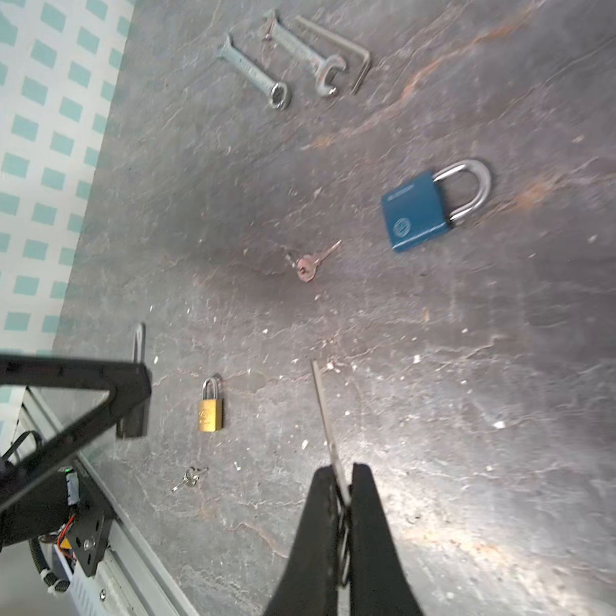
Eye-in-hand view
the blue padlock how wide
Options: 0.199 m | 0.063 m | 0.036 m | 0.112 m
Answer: 0.036 m
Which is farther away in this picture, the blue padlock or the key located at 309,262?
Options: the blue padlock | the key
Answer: the key
